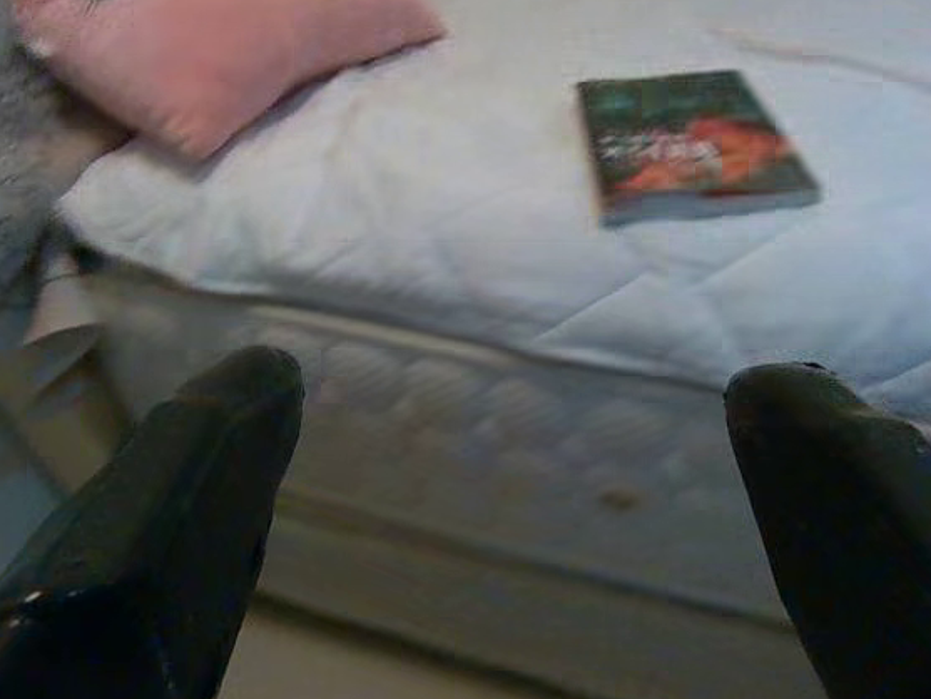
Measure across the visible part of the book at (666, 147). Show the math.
Actual size ~ 14.6 cm
Opposite edges: (589, 155), (785, 136)
Size in pixels = sqrt((785 - 589)**2 + (155 - 136)**2) = 197 px
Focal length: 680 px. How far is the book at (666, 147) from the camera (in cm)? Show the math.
Depth = focal length * actual size / size in pixels = 680 * 14.6 / 197 = 50.4 cm
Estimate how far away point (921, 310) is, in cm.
39.7
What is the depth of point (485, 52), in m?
0.741
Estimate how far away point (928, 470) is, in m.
0.068
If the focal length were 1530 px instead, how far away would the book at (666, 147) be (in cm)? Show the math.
Depth = focal length * actual size / size in pixels = 1530 * 14.6 / 197 = 113.4 cm
